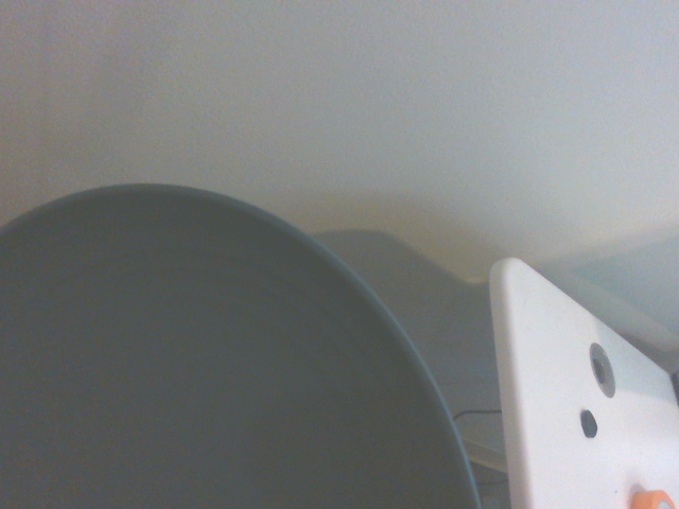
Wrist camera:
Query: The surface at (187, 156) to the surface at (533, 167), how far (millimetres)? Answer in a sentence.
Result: The actual distance between the surface at (187, 156) and the surface at (533, 167) is close to 361 millimetres.
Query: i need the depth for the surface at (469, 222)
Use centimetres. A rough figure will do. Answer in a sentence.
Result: The z-distance from the camera to the surface at (469, 222) is 77 centimetres.
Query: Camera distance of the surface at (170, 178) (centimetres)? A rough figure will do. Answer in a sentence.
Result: The camera is separated from the surface at (170, 178) by 70 centimetres.
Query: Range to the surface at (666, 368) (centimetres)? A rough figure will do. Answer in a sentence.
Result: The range from the camera to the surface at (666, 368) is 116 centimetres.
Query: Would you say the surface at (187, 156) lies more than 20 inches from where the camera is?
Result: yep
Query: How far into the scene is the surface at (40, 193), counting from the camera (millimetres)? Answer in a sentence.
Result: Looking through the camera, the surface at (40, 193) is about 727 millimetres away.
